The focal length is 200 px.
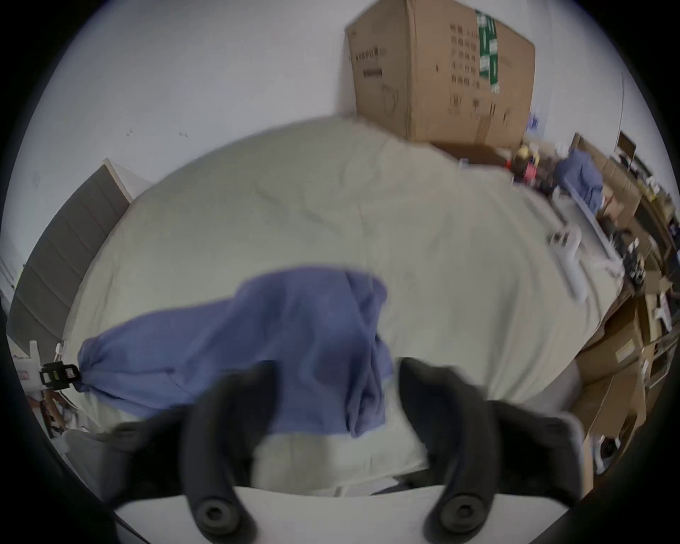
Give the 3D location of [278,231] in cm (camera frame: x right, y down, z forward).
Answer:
(-9.9, -6.5, 30.7)

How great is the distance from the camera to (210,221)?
1.177ft

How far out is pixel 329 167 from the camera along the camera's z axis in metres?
0.416

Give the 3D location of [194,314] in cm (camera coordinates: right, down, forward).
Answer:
(-19.8, 5.7, 22.4)

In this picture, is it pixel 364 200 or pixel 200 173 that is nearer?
pixel 364 200

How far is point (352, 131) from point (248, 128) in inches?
23.85

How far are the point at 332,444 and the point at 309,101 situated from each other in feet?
3.921

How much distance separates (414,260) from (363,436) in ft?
0.693

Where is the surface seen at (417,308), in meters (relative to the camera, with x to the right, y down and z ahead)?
(0.087, 0.040, 0.214)

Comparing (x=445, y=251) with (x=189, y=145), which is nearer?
(x=445, y=251)

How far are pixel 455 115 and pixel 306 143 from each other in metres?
0.469

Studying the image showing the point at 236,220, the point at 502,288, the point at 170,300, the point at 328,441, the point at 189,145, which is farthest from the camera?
the point at 189,145

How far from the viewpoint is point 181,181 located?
1.962ft

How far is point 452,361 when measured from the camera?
17.5 cm

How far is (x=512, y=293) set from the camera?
20.2 centimetres

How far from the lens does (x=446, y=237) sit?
26.6 cm

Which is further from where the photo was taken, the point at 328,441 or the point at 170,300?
the point at 170,300

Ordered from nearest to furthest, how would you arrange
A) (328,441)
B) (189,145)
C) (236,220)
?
(328,441) → (236,220) → (189,145)

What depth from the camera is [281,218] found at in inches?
12.84

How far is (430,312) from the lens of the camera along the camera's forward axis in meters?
0.209

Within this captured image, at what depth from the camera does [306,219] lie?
31.6 cm

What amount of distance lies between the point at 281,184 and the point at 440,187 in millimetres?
327

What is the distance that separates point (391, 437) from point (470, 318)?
0.153 meters
